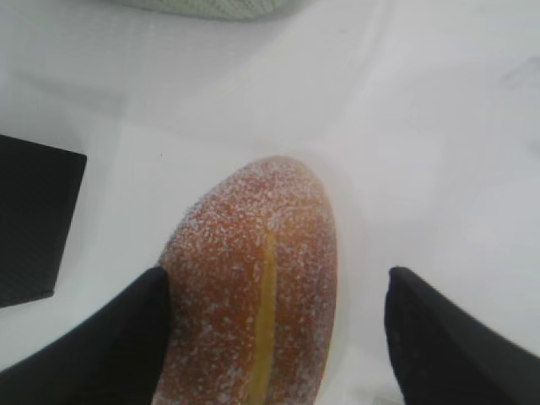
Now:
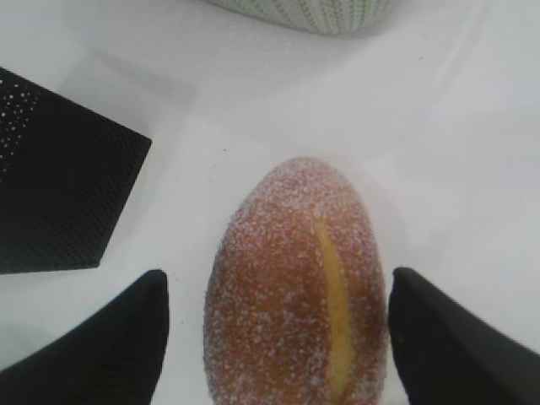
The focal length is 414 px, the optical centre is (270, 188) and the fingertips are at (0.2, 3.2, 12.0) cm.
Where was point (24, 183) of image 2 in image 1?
out of view
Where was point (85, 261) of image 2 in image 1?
[36, 292]
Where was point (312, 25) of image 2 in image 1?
[225, 13]
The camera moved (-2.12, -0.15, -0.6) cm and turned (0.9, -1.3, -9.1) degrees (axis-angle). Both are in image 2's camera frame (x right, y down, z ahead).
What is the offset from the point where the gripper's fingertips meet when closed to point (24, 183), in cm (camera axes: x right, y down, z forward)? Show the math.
Same point in image 1: out of view, so can't triangulate
Depth: about 15.1 cm
Right of the camera = (x - centre x) * depth / focal length = (24 - 270) * 15.1 / 414 = -9.0 cm
Down from the camera = (y - centre y) * depth / focal length = (183 - 188) * 15.1 / 414 = -0.2 cm
From the fingertips = (right, down, depth) - fingertips = (-9.0, -0.2, 15.1) - (0.2, 3.2, 12.0) = (-9.2, -3.4, 3.1) cm
Between the fingers? no
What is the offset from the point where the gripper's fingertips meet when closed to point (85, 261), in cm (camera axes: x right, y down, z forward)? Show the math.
Same point in image 1: (36, 292)
Lens distortion: small
Without the rotation = (36, 292) rotated by (-0.9, 1.3, 9.1) degrees = (34, 260)
Parallax in x = 34 - 85 = -51 px
Pixels from centre = 34 - 270 = -236 px
Depth = (focal length * move right - pixels from centre * move ahead) / parallax = (414 * (-2.12) - (-236) * (-0.6)) / (-51) = (-877.68 - 141.6) / (-51) = -1019.28 / (-51) = 20.0 cm
Right of the camera = (x - centre x) * depth / focal length = (85 - 270) * 20.0 / 414 = -8.9 cm
Down from the camera = (y - centre y) * depth / focal length = (261 - 188) * 20.0 / 414 = 3.5 cm
From the fingertips = (right, down, depth) - fingertips = (-8.9, 3.5, 20.0) - (0.2, 3.2, 12.0) = (-9.1, 0.3, 8.0) cm
Between the fingers? no
